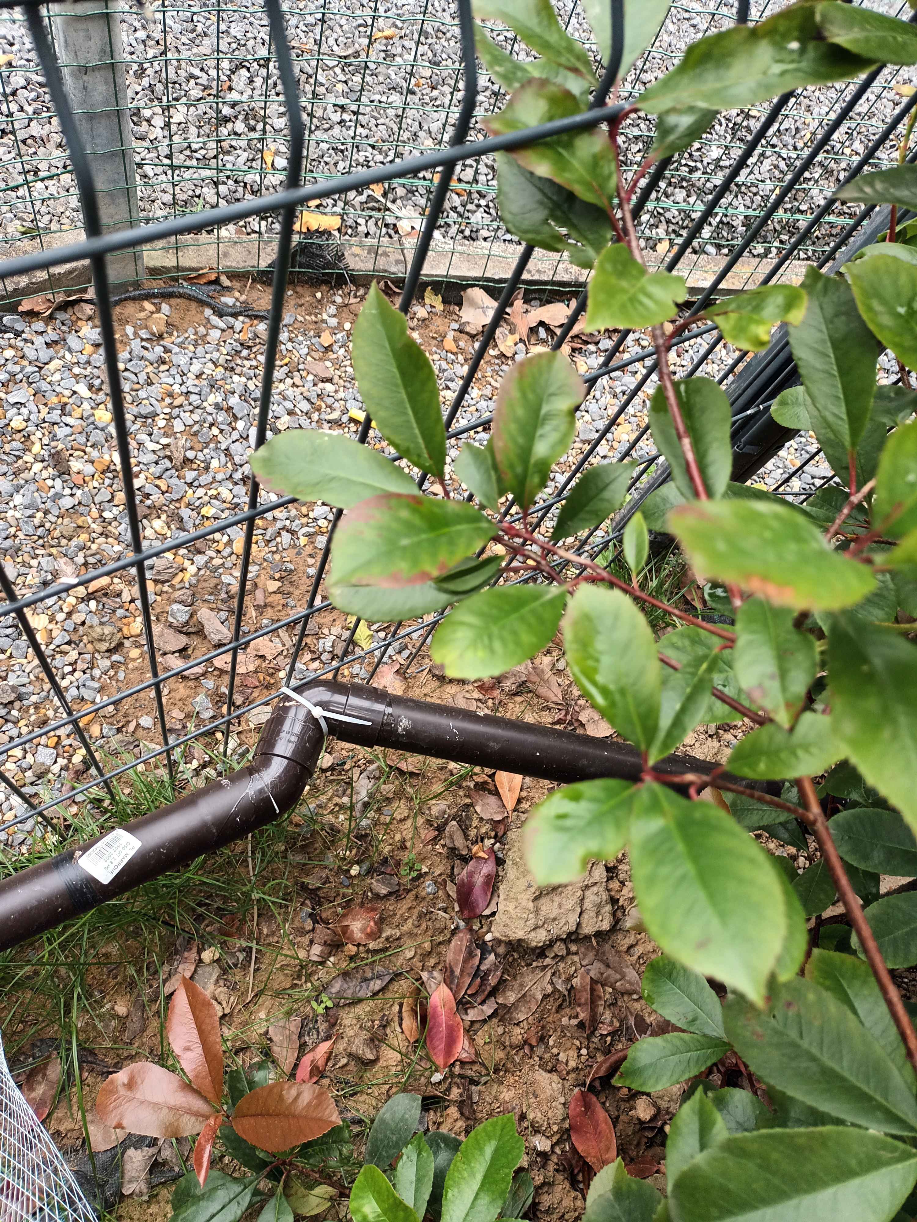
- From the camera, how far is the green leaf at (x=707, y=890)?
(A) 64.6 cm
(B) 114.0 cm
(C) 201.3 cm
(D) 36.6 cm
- (D) 36.6 cm
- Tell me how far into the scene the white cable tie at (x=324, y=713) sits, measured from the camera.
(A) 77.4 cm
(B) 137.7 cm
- (A) 77.4 cm
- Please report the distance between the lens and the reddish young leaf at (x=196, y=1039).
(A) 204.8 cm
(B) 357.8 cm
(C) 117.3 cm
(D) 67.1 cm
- (D) 67.1 cm
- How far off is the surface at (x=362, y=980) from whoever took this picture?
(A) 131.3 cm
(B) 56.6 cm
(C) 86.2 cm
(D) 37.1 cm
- (C) 86.2 cm
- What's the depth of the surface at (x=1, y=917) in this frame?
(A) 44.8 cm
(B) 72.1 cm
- (B) 72.1 cm
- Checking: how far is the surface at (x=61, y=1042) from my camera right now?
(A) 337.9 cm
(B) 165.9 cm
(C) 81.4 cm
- (C) 81.4 cm
